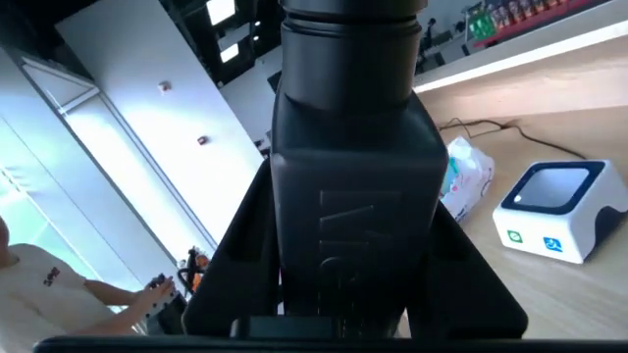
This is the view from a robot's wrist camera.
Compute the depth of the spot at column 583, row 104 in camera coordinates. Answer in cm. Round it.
I'd estimate 60 cm.
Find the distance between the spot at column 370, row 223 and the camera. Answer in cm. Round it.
It's about 7 cm away.
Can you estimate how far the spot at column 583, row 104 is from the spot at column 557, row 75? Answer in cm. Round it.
Roughly 7 cm.
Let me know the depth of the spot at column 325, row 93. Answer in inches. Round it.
3 in from the camera.
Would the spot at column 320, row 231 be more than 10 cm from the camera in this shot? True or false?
False.
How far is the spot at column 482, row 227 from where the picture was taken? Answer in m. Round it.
Roughly 0.46 m from the viewpoint.
